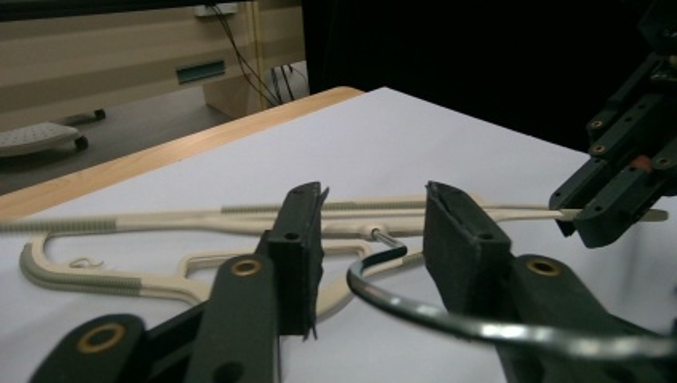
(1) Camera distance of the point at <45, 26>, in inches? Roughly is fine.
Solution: Depth: 41 inches.
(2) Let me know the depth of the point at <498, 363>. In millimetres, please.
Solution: Roughly 226 millimetres.
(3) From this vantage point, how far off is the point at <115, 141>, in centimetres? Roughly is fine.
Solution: Around 167 centimetres.
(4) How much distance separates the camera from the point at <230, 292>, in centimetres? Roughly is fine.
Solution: The depth is 7 centimetres.
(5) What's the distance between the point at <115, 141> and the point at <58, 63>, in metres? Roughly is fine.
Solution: roughly 0.61 metres
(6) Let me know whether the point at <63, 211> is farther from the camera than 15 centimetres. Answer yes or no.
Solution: yes
